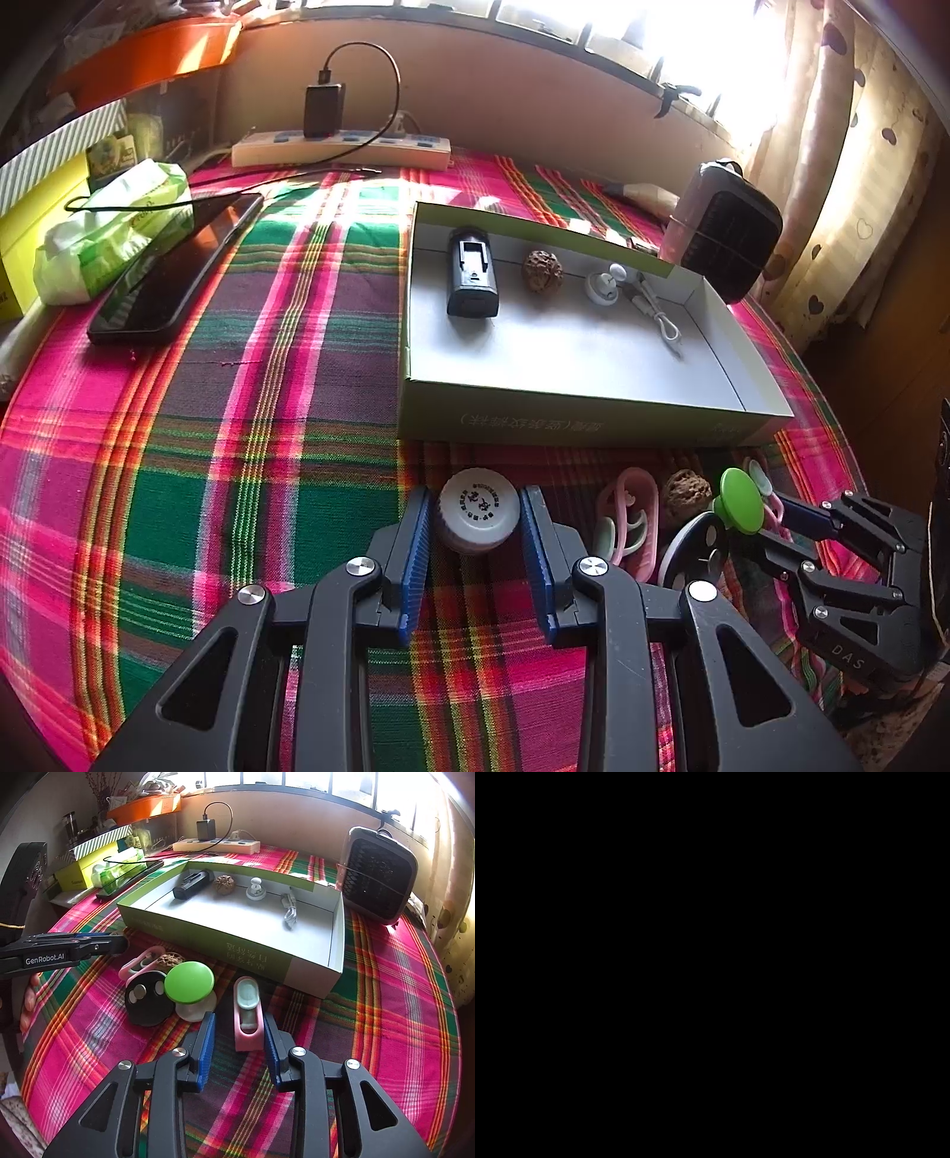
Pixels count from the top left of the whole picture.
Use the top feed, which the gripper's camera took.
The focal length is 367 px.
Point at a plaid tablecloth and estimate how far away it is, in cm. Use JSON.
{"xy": [238, 387], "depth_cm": 13.6}
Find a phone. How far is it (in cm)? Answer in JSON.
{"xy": [172, 274], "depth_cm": 15.9}
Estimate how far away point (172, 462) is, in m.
0.107
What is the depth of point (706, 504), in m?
0.127
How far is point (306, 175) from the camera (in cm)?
28.1
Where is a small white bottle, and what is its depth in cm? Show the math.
Pixel: (476, 512)
Opposite edges: (479, 467), (479, 554)
Apparent size = 554 - 467 = 87 px
Actual size ~ 2.9 cm
Depth = focal length * actual size / apparent size = 367 * 2.9 / 87 = 12.2 cm
